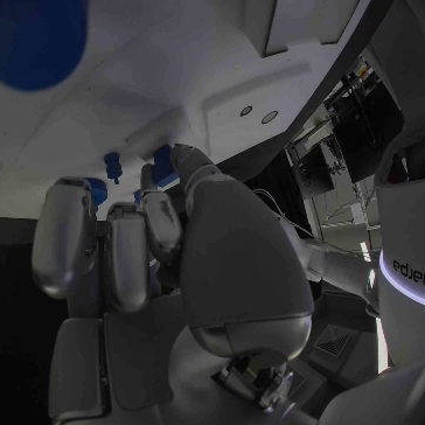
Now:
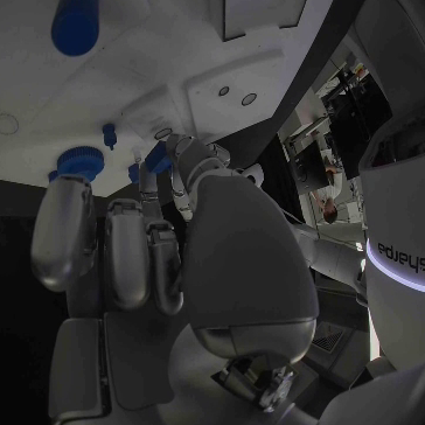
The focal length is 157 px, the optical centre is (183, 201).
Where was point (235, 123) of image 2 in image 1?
[250, 140]
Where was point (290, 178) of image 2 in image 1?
[294, 183]
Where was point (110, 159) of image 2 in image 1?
[114, 191]
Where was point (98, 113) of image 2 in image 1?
[99, 143]
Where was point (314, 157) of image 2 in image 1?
[318, 160]
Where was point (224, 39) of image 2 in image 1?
[264, 54]
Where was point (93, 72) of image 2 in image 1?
[90, 95]
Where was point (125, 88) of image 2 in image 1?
[132, 111]
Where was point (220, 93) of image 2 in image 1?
[241, 114]
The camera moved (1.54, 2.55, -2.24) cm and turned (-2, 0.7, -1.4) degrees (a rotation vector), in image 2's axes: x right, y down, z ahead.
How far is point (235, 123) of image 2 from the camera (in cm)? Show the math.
Same point in image 1: (250, 140)
Lens distortion: too large to triangulate
Depth ≈ 24.3 cm
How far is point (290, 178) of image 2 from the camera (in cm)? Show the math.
Same point in image 1: (294, 183)
Lens distortion: too large to triangulate
Depth ≈ 132.5 cm
